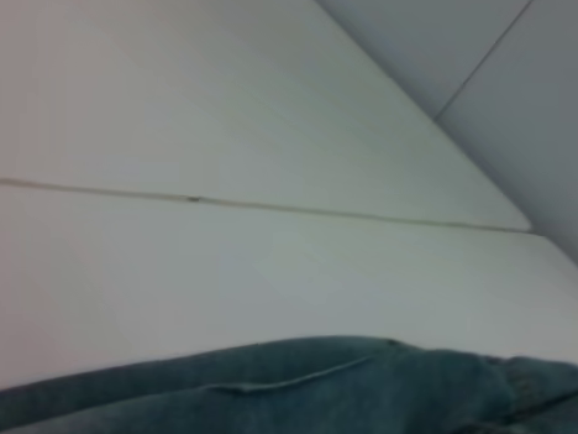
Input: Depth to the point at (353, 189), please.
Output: 56.7 cm
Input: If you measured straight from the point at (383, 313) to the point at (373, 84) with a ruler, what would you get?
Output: 44.5 cm
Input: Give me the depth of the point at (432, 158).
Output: 74.8 cm
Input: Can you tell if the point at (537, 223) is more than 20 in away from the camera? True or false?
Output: true
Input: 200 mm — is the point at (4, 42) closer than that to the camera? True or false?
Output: false
